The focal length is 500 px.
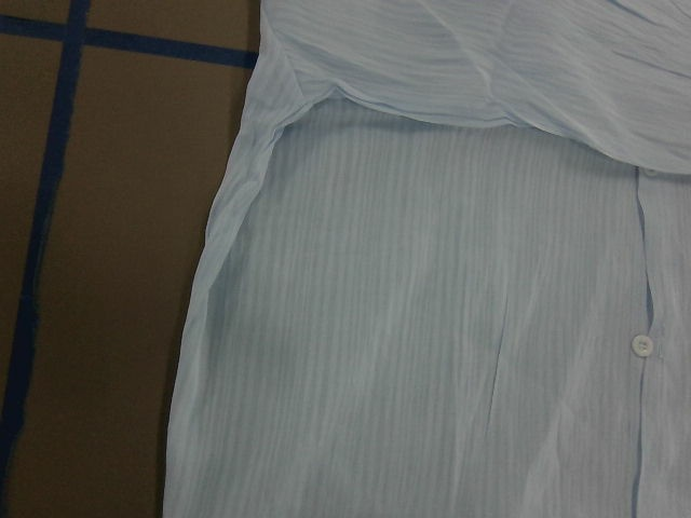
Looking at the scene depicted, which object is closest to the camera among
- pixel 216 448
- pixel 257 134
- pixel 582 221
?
pixel 216 448

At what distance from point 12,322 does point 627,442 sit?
31.8 cm

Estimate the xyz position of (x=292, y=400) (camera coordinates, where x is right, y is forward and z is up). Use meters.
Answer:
(-0.026, 0.244, -0.068)

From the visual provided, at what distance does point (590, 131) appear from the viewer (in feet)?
0.994

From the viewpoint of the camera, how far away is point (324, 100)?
0.273 meters

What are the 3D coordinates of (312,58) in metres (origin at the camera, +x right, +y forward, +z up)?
(-0.018, 0.273, 0.111)

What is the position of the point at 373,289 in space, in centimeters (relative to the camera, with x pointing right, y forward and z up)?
(1.4, 26.1, -1.4)

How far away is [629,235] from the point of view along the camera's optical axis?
299mm

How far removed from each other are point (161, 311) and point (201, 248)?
3.5 cm

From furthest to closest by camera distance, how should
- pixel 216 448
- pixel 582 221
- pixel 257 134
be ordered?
pixel 582 221, pixel 257 134, pixel 216 448

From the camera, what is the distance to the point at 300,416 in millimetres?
243

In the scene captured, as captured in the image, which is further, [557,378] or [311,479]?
[557,378]

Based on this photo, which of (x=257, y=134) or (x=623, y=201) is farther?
(x=623, y=201)

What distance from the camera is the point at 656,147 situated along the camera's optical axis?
312 millimetres

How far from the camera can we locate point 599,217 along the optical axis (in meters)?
0.297

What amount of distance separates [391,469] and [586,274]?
0.155 metres

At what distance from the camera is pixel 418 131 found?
281 millimetres

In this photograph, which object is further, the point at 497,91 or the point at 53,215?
the point at 497,91

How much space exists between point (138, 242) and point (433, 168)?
15.9 centimetres

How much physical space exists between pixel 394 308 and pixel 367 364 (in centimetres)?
3.2

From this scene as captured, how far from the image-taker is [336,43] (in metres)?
0.279

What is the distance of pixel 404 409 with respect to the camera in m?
0.255

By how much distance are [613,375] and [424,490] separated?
0.126m
